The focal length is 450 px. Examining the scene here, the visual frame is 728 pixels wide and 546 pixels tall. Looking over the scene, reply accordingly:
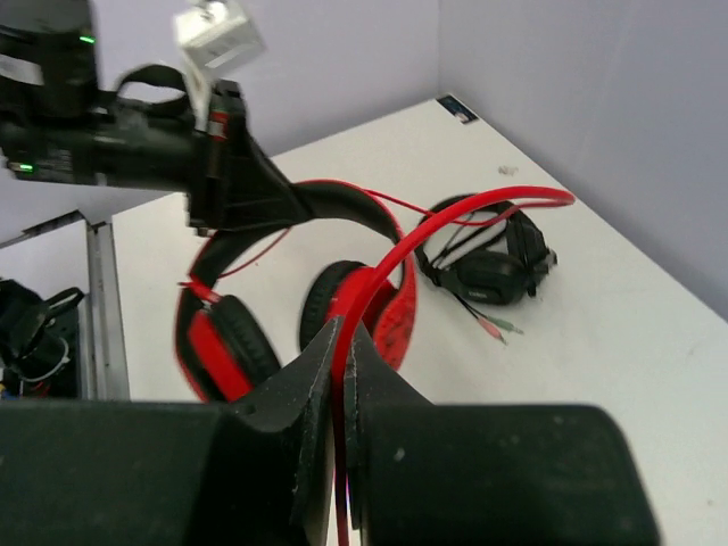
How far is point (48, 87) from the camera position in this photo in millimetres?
234

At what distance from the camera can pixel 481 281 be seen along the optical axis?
1.774ft

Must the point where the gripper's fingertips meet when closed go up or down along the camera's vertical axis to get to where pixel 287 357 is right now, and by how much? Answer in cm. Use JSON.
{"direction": "down", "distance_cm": 8.3}

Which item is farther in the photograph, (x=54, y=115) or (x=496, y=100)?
(x=496, y=100)

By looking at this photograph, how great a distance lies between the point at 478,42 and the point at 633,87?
12.46 inches

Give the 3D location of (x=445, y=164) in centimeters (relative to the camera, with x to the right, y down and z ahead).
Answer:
(14.0, -20.0, 77.3)

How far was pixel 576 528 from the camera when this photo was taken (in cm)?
3.0

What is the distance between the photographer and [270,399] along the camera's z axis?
0.263ft

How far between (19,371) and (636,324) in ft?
2.52

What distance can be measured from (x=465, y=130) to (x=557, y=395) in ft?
1.72

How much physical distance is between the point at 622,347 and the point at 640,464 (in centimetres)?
13.6

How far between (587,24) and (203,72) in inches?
20.62

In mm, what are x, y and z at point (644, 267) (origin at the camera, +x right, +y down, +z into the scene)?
(376, -16, 593)

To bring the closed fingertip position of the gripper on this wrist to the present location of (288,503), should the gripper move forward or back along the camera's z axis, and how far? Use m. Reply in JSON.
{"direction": "back", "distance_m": 0.096}

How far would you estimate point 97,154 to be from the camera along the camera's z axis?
278mm

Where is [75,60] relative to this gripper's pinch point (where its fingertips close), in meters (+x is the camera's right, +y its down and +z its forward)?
(-0.144, -0.131, 0.080)

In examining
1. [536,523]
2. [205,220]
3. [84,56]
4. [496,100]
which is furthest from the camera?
[496,100]

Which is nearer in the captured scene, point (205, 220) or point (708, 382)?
point (205, 220)

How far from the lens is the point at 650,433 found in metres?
0.46

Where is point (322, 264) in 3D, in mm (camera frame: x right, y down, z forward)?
(-62, -22, 661)

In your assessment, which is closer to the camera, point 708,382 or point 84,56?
point 84,56

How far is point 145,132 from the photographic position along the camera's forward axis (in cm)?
28.6

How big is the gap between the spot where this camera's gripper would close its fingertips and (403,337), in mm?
155

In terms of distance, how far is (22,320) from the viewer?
51.6 centimetres

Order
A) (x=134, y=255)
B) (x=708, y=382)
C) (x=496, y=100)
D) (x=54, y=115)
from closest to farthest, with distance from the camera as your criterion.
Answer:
(x=54, y=115)
(x=708, y=382)
(x=134, y=255)
(x=496, y=100)

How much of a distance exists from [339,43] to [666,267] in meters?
0.63

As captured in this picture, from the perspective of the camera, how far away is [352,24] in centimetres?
76.6
